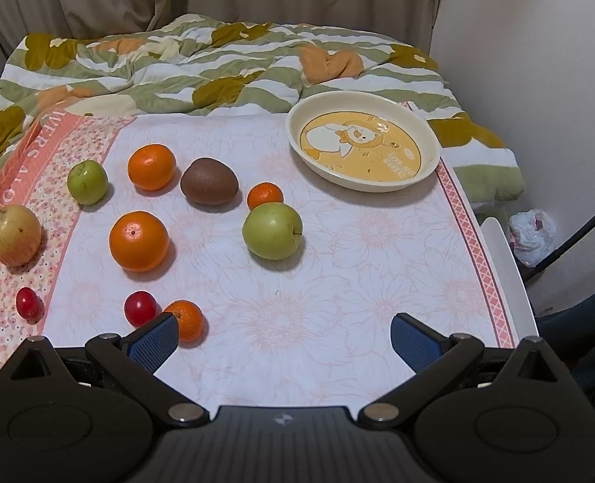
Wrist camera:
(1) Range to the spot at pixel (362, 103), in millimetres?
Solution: 459 mm.
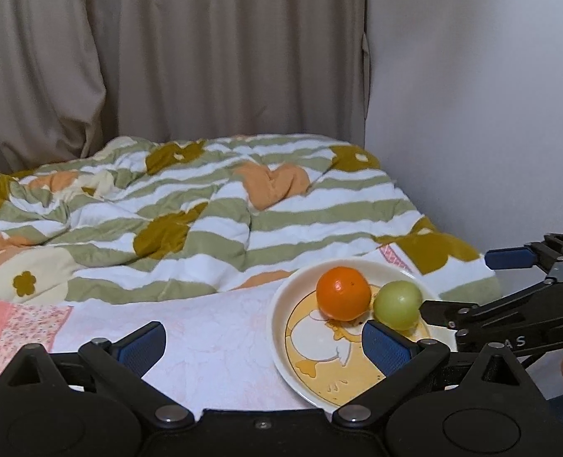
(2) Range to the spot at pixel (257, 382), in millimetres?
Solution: 267 mm.
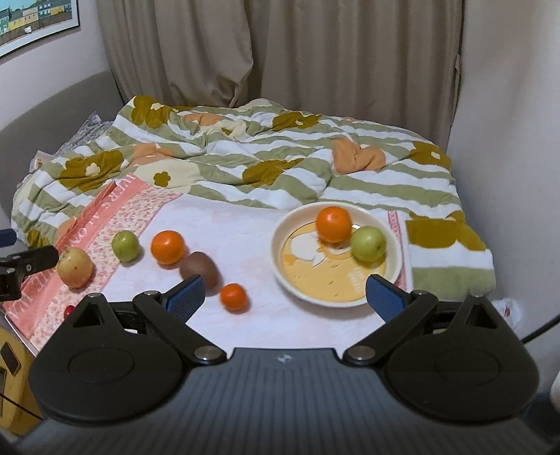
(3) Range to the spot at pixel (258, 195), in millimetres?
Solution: 761 mm.
